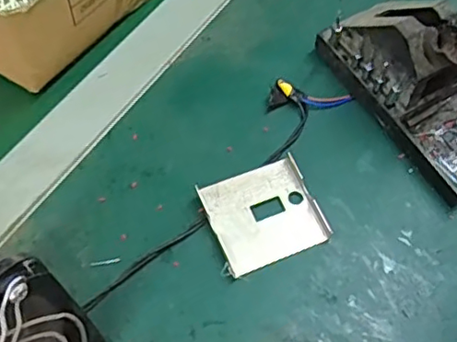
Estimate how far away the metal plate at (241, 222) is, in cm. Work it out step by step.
Edge pixels: (215, 236), (312, 197)
Real size ≈ 6.8 cm
Apparent size = √((312 - 215)² + (236 - 197)²) = 105 px
Focal length ≈ 590 px
Distance = focal length · real size / apparent size = 590 · 6.8 / 105 = 38.2 cm
